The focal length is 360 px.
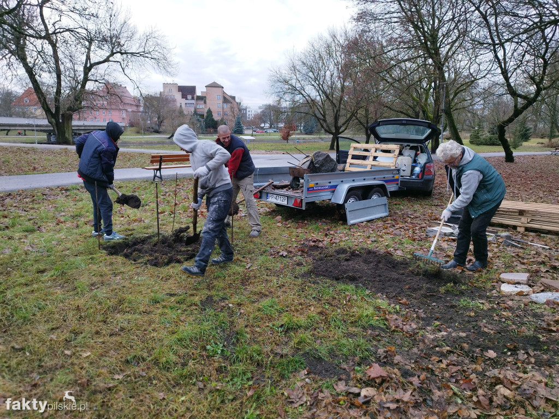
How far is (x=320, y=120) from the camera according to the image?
1177 inches

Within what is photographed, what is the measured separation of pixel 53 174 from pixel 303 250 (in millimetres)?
10107

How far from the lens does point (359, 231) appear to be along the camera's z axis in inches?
271

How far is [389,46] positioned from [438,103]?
5.35m

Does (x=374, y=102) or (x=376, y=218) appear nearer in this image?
(x=376, y=218)

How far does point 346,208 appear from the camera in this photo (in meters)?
7.20

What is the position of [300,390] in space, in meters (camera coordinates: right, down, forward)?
(0.16, 1.41, 2.77)

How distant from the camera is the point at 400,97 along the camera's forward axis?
17.6m

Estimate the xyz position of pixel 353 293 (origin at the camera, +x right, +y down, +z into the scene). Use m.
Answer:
(0.89, 1.01, 4.26)

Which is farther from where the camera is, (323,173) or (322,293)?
(323,173)

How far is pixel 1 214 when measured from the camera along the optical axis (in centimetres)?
695

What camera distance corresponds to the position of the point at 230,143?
20.0 ft

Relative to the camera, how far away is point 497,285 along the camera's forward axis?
177 inches

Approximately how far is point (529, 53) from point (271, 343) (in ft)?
40.2

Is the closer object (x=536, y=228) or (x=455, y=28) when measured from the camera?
(x=536, y=228)

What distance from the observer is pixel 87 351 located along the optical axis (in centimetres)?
303

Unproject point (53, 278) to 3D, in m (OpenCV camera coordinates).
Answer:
(-2.78, 0.85, 4.36)

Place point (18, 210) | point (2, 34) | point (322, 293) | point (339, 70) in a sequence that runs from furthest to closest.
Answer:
point (339, 70), point (2, 34), point (18, 210), point (322, 293)

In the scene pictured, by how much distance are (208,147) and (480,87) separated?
19270 millimetres

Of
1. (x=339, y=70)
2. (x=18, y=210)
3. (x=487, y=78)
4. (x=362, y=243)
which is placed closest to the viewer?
(x=362, y=243)

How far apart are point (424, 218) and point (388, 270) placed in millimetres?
3625

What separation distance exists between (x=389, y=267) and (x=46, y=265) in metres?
4.67

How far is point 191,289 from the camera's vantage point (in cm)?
430
